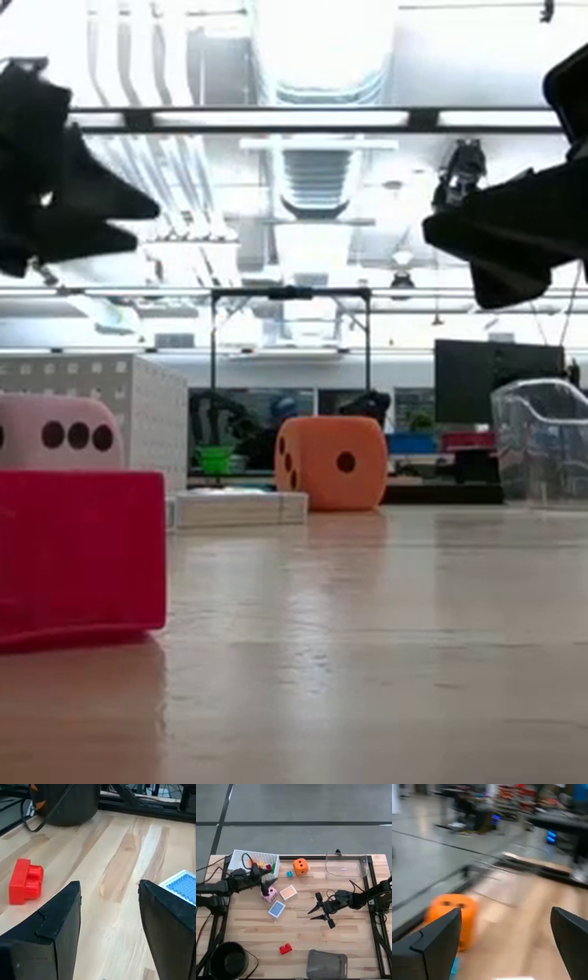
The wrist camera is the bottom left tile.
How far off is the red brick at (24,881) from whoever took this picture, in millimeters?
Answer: Its depth is about 288 mm.
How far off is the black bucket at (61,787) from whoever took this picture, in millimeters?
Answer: Its depth is about 437 mm.
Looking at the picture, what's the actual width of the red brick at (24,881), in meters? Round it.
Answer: It measures about 0.04 m.
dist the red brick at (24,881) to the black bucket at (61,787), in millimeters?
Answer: It's about 223 mm.
